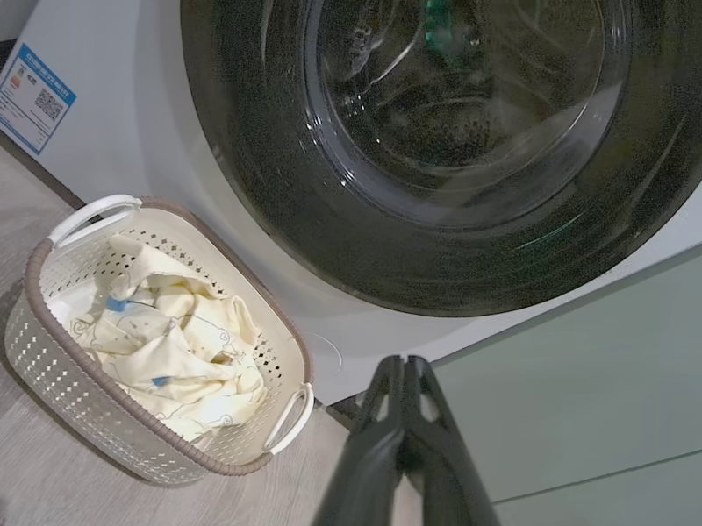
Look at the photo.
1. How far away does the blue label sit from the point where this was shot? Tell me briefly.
The blue label lies at roughly 0.444 m from the camera.
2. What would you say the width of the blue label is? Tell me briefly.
The estimated width of the blue label is 0.076 m.
